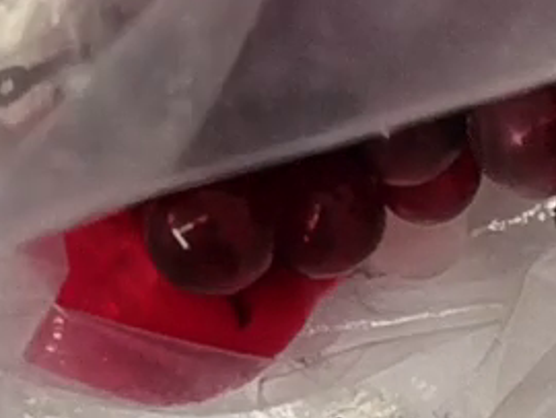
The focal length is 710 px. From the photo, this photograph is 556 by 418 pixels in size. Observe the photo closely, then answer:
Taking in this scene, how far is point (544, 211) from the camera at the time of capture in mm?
152

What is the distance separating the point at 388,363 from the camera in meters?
0.166

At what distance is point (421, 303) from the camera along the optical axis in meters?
0.163

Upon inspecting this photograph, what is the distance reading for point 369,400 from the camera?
168mm

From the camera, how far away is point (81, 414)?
20.3 centimetres

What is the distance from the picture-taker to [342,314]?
170 mm

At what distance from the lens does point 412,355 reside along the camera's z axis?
0.164 meters

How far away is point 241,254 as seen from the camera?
14.3 centimetres

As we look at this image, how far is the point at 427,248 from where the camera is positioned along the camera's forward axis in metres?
0.162
